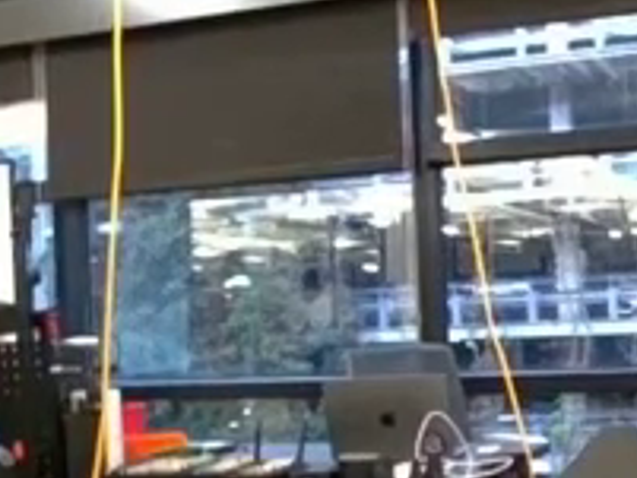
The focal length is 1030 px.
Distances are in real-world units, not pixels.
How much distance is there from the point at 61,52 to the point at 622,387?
2.029 m

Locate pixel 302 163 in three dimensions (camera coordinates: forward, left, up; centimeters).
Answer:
(320.2, 3.0, 22.7)

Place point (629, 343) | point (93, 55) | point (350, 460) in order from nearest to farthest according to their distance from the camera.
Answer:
point (350, 460), point (629, 343), point (93, 55)

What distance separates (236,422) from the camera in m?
3.355

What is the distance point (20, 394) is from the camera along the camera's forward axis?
208.8 centimetres

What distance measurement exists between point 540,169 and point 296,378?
1009 millimetres

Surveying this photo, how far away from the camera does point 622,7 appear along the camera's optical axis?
2.813 m

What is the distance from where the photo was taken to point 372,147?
3105 mm

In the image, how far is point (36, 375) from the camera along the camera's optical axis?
6.805ft

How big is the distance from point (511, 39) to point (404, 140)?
43.2 centimetres

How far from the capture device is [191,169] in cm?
336.3

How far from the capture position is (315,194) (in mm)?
3249

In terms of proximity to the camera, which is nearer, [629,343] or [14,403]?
[14,403]

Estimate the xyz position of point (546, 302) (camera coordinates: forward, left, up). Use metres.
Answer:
(2.964, -0.673, -0.186)

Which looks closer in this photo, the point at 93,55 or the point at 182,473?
the point at 182,473

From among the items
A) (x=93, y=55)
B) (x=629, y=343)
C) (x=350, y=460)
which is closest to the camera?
(x=350, y=460)

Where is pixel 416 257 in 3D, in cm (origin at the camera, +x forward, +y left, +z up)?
(309.4, -30.3, -5.8)

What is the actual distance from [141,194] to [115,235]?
181mm

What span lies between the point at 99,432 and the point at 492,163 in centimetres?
141.8

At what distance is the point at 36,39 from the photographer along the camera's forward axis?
136.21 inches

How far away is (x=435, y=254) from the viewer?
3.079 meters

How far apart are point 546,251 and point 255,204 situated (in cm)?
94.2
